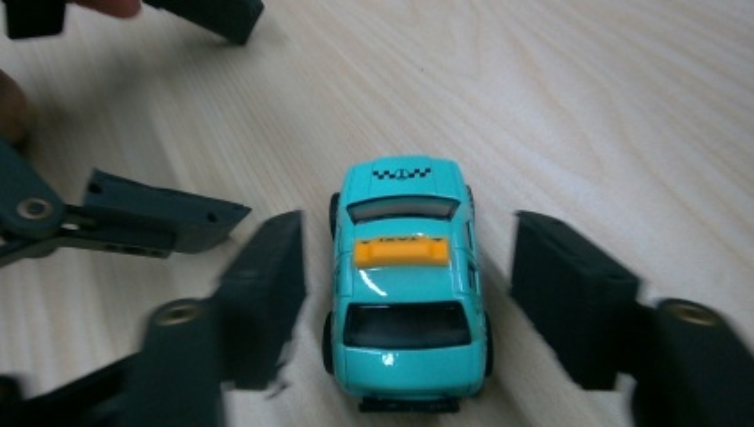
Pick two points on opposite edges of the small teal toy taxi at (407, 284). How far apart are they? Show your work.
Real size ≈ 3.2 cm
Edges: (333, 284), (479, 284)
Apparent size = 479 - 333 = 146 px
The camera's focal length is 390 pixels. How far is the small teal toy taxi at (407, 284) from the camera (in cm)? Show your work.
Depth = focal length · real size / apparent size = 390 · 3.2 / 146 = 8.5 cm
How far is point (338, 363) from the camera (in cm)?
8.4
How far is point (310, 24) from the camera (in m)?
0.17
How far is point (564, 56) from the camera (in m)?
0.14
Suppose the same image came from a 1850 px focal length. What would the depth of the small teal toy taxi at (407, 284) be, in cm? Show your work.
Depth = focal length · real size / apparent size = 1850 · 3.2 / 146 = 40.5 cm
